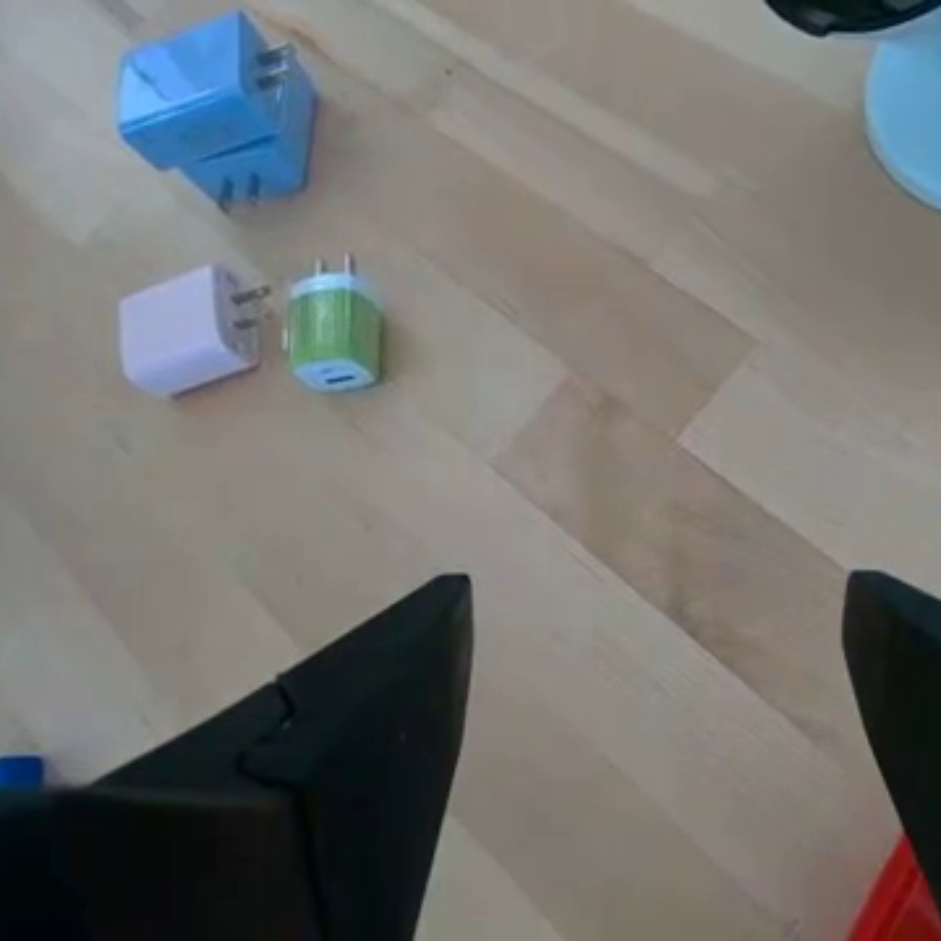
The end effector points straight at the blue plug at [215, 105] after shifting 15.5 centimeters to the left and 7.2 centimeters up.
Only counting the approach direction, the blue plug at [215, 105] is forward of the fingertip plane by 25.5 centimeters.
